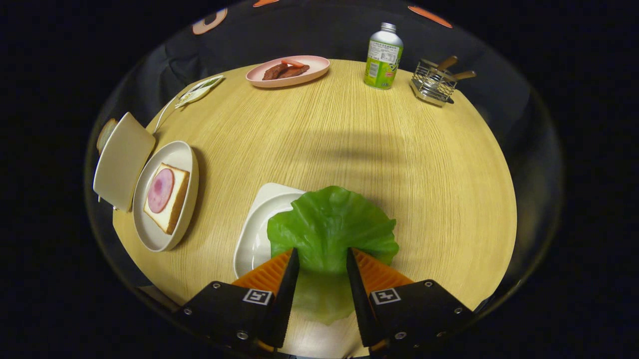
**Question:** Give me the depth of point (x=358, y=169). (Unit: cm)
**Answer:** 18.9

**Question:** For my depth test, please say which of the wooden table at (x=349, y=134) and point (x=423, y=104) is the farther object.
**Answer:** point (x=423, y=104)

**Question:** Tell me how far into the scene the lettuce leaf sits, measured from the camera. (Unit: cm)
**Answer:** 13.8

**Question:** Give a pixel on a white tray, and its distance along the optical axis in cm.
**Answer:** (x=255, y=235), 16.2 centimeters

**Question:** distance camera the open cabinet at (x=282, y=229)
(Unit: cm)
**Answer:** no open cabinet in this image

**Question:** How far away from the viewer does point (x=297, y=99) sit? (Unit: cm)
**Answer:** 25.4

